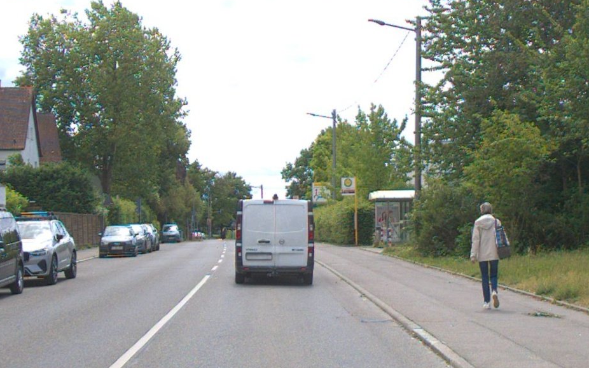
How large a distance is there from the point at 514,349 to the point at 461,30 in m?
29.3

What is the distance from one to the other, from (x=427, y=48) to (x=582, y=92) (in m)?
15.1

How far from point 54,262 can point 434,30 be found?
1939 centimetres

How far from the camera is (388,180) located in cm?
6089

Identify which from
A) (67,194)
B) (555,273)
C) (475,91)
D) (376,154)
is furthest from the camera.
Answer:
(67,194)

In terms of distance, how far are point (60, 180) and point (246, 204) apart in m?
45.3

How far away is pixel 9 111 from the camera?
8029 cm

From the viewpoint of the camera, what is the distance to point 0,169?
256ft

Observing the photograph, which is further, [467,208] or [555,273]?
[467,208]

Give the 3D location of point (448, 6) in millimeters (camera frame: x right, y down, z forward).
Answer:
(5811, -6377, 38881)

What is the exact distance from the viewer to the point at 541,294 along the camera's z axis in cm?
1890

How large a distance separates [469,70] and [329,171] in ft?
132

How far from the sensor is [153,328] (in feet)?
46.6

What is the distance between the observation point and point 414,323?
14.6 meters

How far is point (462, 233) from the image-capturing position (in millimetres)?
35772

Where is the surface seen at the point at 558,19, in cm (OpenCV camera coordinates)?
(891, -530, 3484)

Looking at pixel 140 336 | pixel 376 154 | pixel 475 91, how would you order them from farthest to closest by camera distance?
pixel 376 154
pixel 475 91
pixel 140 336

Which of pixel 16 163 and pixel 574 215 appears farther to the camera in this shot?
pixel 16 163

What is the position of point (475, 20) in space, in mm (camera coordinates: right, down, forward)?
(6837, -5919, 38988)

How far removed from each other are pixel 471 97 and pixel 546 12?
3759mm

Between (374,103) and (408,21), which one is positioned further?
(374,103)

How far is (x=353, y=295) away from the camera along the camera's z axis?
20.9 meters

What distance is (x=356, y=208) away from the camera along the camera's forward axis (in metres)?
55.6
